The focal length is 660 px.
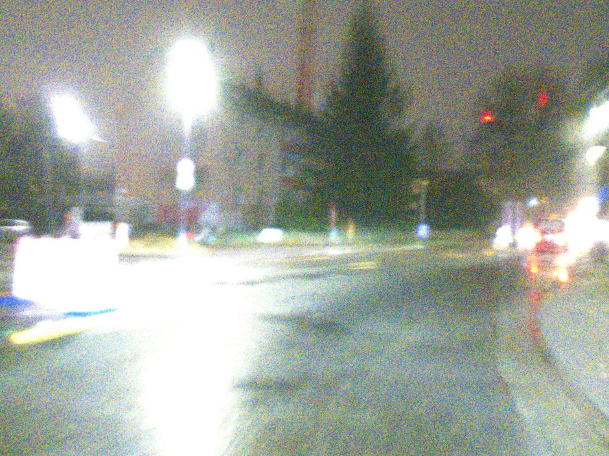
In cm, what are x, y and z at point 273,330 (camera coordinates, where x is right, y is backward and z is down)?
(-41, -876, 130)

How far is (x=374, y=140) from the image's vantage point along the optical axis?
170ft

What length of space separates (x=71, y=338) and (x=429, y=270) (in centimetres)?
1380

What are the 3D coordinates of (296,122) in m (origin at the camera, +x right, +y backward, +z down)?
(-0.73, -56.69, -8.66)

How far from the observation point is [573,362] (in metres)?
7.18

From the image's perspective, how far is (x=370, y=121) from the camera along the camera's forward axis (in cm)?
5327

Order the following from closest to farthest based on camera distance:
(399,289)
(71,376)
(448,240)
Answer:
(71,376) < (399,289) < (448,240)

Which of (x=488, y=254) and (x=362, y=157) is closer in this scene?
(x=488, y=254)

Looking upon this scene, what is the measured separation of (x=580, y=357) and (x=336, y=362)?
287cm

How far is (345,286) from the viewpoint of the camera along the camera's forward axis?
1447 centimetres

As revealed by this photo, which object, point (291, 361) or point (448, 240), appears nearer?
point (291, 361)

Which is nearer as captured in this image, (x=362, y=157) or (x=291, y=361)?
(x=291, y=361)

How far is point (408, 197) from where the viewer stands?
5344 centimetres

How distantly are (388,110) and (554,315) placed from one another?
41101mm

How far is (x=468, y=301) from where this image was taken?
12.6m

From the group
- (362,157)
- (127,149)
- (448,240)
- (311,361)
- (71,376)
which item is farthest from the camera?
(362,157)

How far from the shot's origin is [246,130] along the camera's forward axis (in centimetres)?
4954

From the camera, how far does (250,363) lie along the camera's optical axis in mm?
6731

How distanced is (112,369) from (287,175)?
48.4m

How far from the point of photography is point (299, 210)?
48.2 metres

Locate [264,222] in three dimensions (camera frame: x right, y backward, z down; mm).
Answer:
(-2736, -45081, -330)

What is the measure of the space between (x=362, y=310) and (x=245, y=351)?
3886mm

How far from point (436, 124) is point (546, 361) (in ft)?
228
